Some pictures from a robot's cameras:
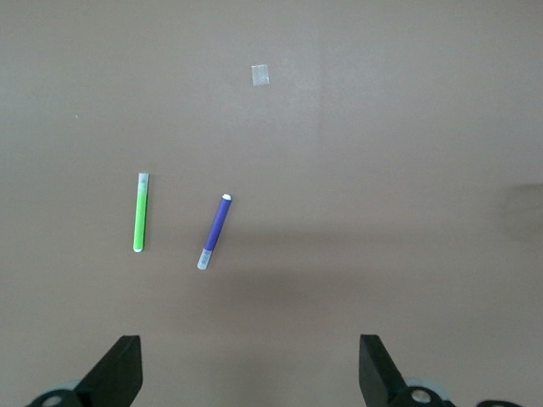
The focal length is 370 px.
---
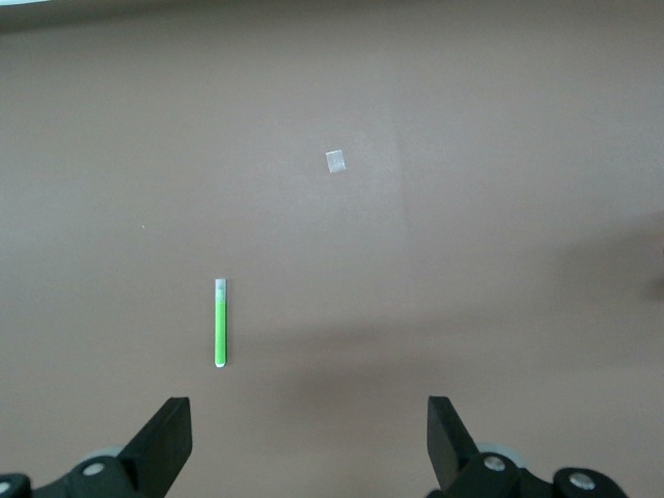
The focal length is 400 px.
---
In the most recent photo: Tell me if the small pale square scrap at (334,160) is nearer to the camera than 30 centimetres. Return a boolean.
false
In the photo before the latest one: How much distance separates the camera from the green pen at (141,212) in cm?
58.8 centimetres
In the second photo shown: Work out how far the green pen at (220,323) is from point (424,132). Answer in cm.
39.5 centimetres
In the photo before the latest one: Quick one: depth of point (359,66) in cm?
54.4 centimetres
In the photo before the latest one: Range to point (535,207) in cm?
56.2 centimetres
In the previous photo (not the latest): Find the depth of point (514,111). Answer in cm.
54.4 centimetres
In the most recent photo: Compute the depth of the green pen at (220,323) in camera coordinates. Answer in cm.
57.6 centimetres
